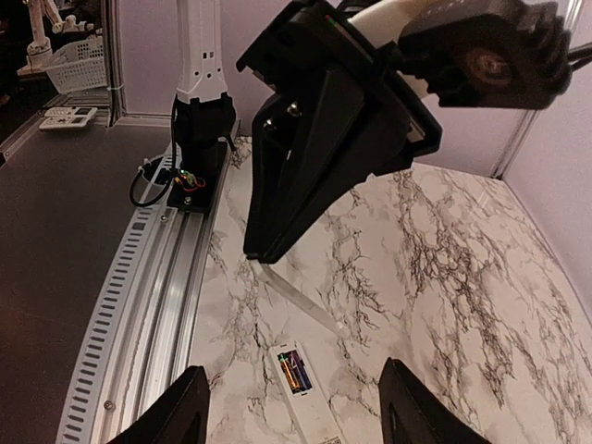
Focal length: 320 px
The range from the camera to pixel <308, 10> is 10.7 cm.
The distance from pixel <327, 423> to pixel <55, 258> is 40.3 cm.
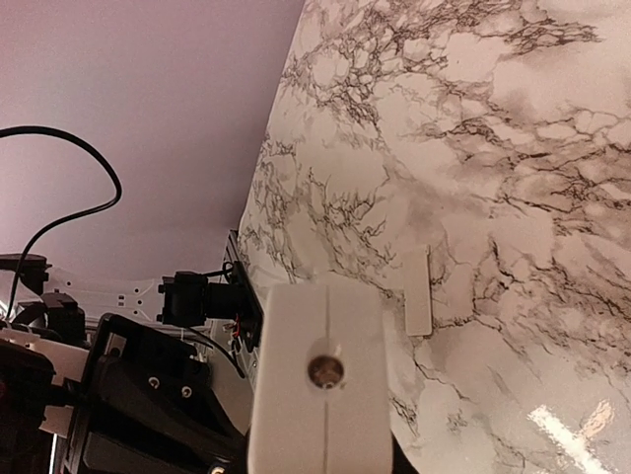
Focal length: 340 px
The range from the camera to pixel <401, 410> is 21.9 cm.
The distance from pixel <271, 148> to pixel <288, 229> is 18.3 cm.
